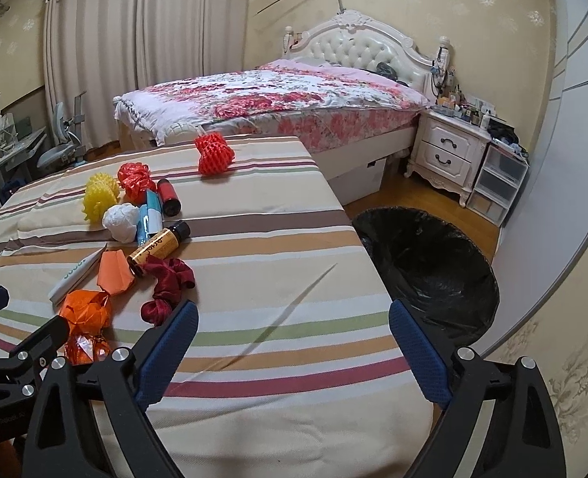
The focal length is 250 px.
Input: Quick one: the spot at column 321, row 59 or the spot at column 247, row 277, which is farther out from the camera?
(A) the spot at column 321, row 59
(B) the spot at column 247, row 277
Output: A
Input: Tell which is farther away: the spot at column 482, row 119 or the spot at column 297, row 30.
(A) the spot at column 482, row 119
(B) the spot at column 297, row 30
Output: B
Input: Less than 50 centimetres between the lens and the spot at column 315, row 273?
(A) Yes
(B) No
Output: A
